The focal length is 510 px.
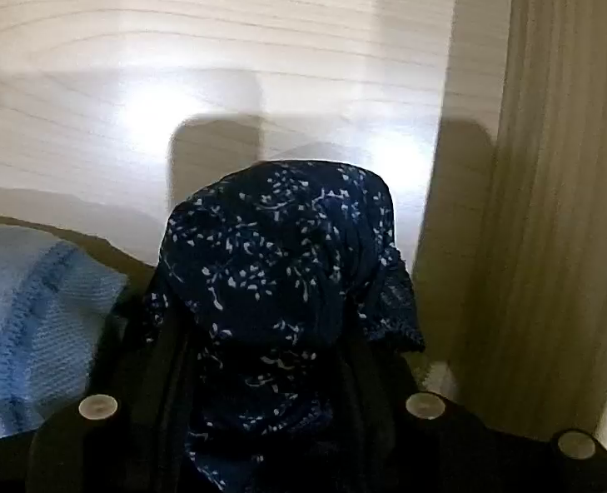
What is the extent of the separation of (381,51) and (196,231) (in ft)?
0.224

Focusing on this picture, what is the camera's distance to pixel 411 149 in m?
0.130

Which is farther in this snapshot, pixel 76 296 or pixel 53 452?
pixel 76 296

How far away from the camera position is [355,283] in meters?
0.109

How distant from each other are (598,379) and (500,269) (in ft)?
0.158

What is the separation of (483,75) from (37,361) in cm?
12.9

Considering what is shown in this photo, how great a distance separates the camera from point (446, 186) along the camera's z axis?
0.434 feet

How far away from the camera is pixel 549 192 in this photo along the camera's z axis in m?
0.116

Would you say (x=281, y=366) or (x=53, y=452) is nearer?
(x=53, y=452)

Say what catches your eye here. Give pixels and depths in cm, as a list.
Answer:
- open pale wooden drawer (599, 114): 9.9 cm

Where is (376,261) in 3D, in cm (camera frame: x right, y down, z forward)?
(1.6, 0.3, 11.4)

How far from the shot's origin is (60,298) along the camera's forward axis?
0.097 meters

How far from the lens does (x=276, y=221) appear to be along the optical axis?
99 mm

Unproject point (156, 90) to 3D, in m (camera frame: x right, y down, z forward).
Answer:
(-0.037, -0.039, 0.121)

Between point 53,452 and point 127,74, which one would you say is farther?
point 127,74

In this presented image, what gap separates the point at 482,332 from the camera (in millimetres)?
135

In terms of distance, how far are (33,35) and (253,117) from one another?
0.065m

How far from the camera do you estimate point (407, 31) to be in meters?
0.125
